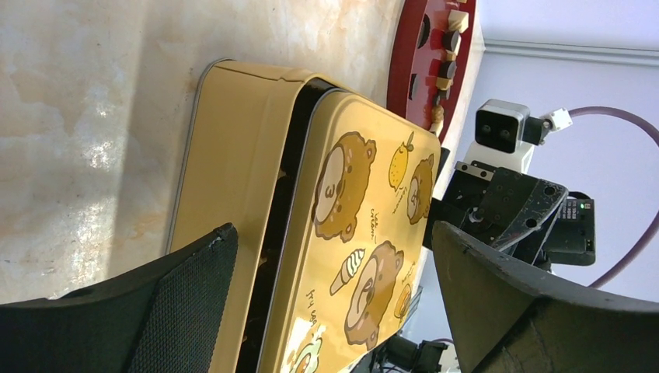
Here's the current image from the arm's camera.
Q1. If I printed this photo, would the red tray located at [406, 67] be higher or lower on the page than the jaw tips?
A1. The red tray located at [406, 67] is higher in the photo.

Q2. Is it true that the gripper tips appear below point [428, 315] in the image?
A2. No.

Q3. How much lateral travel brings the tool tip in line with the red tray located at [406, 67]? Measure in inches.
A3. That's 2.9 inches to the right.

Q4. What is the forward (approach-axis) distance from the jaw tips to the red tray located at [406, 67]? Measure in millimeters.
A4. Approximately 243 millimeters.

